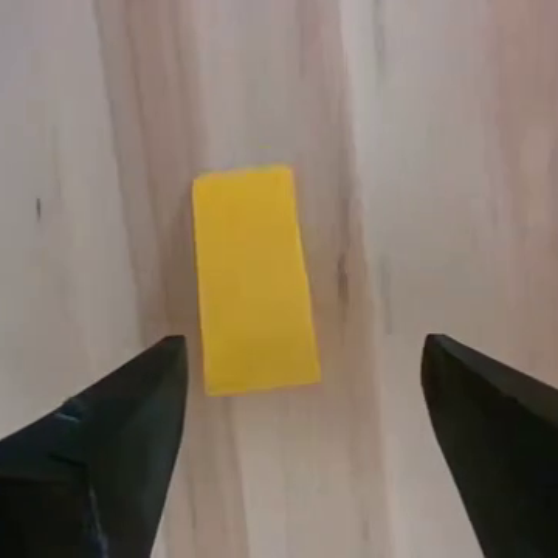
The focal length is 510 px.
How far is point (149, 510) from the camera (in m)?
0.080
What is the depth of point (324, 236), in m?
0.153
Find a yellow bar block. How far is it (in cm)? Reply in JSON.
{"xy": [253, 279], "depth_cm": 13.6}
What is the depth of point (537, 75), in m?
0.148
